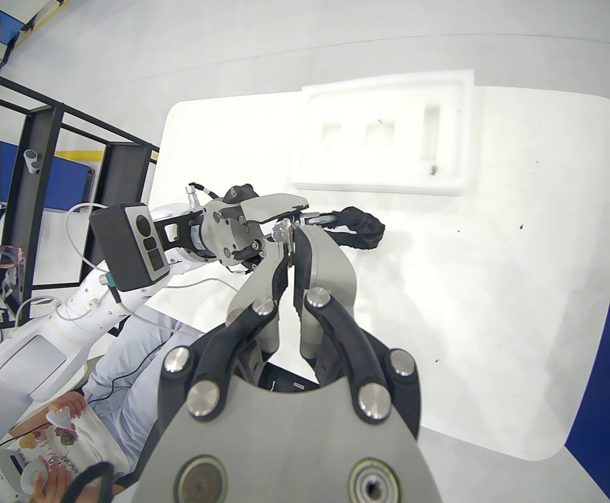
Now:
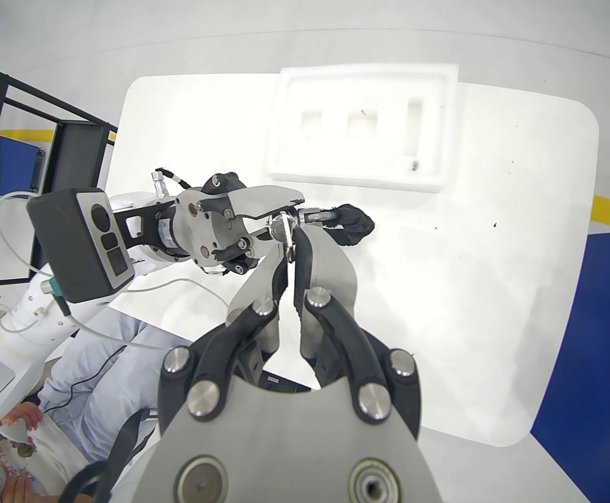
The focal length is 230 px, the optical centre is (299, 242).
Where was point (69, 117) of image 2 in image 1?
[116, 139]
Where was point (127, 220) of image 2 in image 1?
[166, 227]
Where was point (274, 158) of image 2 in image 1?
[297, 168]
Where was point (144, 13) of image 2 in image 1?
[180, 42]
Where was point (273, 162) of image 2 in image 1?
[296, 172]
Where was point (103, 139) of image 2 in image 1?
[146, 158]
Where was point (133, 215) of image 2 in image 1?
[171, 223]
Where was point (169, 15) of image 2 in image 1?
[202, 43]
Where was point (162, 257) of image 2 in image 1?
[195, 258]
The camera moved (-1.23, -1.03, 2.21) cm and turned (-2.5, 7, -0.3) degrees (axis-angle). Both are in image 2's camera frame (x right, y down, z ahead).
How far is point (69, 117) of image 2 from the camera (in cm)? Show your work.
Same point in image 1: (116, 139)
Lens distortion: too large to triangulate
Depth ≈ 147.1 cm
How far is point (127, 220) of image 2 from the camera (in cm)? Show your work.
Same point in image 1: (166, 227)
Lens distortion: small
Without the rotation = (166, 227) rotated by (2.5, -7, 0.3) degrees = (125, 214)
Disparity in y = 214 - 220 = -6 px, too small to triangulate
Depth ≈ 21.8 cm
